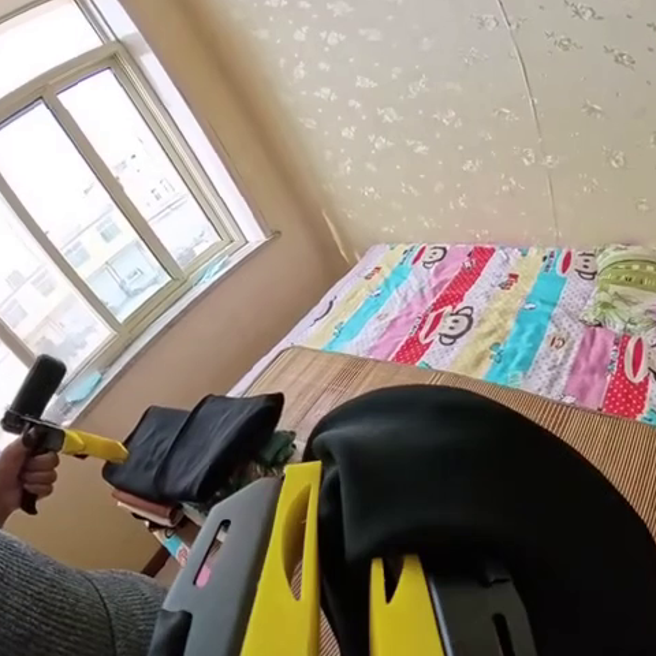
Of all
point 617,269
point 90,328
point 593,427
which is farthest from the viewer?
point 90,328

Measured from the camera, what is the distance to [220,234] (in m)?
3.160

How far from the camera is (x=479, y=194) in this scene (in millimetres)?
2264

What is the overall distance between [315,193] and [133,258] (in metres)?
1.446

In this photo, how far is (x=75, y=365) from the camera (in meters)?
2.309

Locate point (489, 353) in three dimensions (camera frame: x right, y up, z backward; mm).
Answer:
(702, -79, -1620)

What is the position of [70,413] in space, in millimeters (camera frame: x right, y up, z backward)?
(-1624, -414, -2095)

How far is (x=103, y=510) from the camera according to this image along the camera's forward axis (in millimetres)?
2196

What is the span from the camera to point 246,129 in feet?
9.538

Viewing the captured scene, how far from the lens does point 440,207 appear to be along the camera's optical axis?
2.504m

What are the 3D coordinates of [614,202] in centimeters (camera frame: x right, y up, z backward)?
(143.0, 77.6, -170.7)

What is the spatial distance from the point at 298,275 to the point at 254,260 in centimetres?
42.1

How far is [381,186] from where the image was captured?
2700 millimetres

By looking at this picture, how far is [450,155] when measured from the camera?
222.7cm

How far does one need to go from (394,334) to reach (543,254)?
39.97 inches

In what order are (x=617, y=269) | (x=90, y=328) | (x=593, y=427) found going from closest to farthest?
(x=593, y=427) < (x=617, y=269) < (x=90, y=328)

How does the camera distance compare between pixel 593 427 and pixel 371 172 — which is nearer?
pixel 593 427

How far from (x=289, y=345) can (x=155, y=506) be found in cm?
119.7

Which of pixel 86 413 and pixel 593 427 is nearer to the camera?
pixel 593 427

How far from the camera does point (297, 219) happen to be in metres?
3.235

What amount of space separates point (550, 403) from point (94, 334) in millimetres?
2682

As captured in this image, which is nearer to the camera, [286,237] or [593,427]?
[593,427]

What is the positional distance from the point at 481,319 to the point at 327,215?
178.3cm
